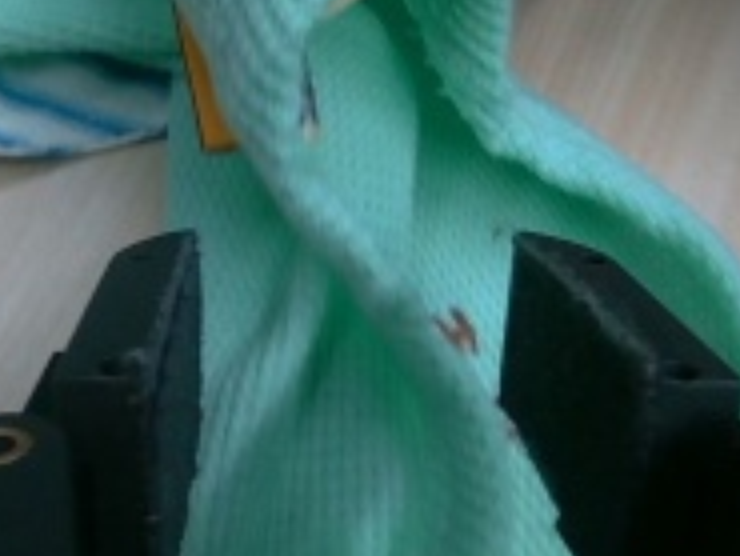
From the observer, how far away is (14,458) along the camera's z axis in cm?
6.5

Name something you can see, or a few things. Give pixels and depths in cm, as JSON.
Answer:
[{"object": "mint-green knit garment", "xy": [374, 170], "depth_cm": 12.4}]

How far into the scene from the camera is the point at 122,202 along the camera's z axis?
15.2 centimetres

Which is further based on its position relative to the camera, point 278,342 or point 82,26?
point 82,26

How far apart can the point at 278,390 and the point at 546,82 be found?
107 millimetres

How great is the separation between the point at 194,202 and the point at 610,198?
0.070 m

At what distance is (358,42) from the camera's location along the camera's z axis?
14.0 centimetres

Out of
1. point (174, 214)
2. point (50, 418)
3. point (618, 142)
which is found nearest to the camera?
point (50, 418)

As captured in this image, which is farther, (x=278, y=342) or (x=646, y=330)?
(x=278, y=342)

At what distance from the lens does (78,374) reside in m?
0.070

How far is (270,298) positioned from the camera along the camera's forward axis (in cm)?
12.4

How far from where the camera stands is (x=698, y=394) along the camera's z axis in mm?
74

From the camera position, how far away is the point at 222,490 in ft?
0.364

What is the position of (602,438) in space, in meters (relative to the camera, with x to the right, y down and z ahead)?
(0.021, 0.015, 0.082)

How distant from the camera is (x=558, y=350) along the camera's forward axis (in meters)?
0.091

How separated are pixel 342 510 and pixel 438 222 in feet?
0.193

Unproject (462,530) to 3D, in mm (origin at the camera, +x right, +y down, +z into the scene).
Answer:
(10, 29, 104)

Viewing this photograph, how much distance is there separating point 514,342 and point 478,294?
0.188ft
